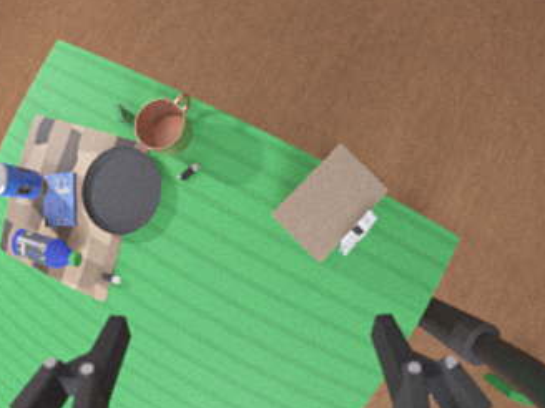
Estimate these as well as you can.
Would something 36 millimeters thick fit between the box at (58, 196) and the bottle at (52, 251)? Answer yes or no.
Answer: no
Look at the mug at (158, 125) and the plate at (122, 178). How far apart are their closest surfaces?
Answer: around 18 millimeters
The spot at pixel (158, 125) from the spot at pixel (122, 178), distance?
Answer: around 125 millimeters
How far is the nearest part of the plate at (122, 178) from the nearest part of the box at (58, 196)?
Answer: around 23 millimeters
